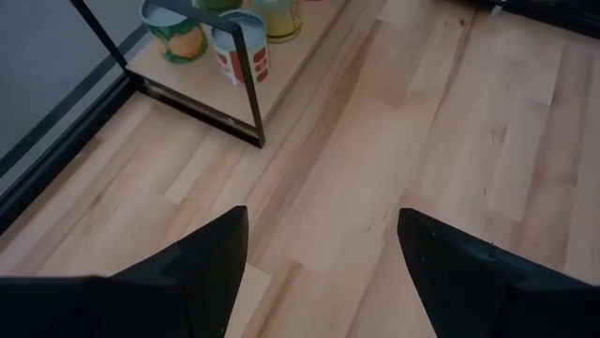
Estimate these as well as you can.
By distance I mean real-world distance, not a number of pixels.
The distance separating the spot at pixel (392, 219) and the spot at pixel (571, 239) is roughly 8.1 inches.
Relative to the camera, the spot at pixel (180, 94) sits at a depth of 14.6 inches.
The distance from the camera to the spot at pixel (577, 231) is 13.7 inches.
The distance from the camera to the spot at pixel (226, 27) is 8.8 inches.
